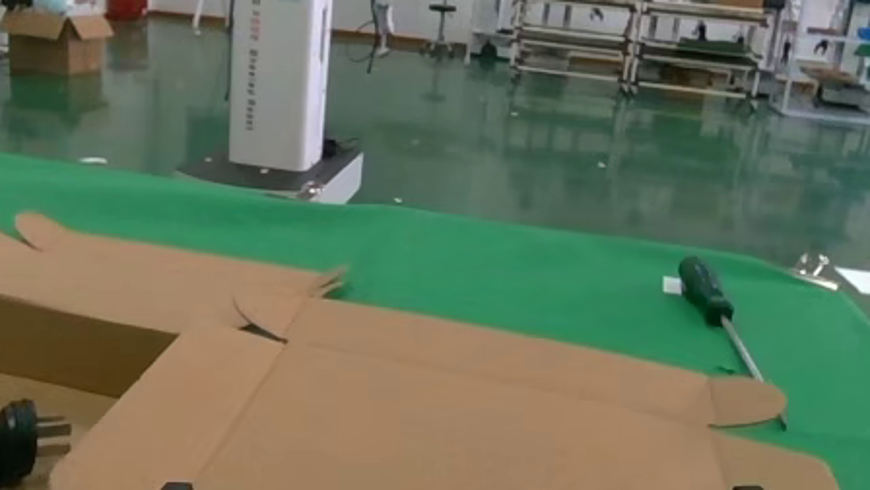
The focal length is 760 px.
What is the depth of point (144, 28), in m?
6.99
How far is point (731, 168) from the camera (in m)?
4.32
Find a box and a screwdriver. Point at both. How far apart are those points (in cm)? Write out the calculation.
Box: pixel (57, 45), depth ≈ 513.9 cm
Screwdriver: pixel (700, 284), depth ≈ 64.7 cm
Difference in the image plane ≈ 280.8 cm
Depth difference = 513.9 − 64.7 = 449.2 cm
Straight-line distance = √(difference in the image plane² + depth difference²) = √(280.8² + 449.2²) = 529.7 cm
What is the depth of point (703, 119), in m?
5.46
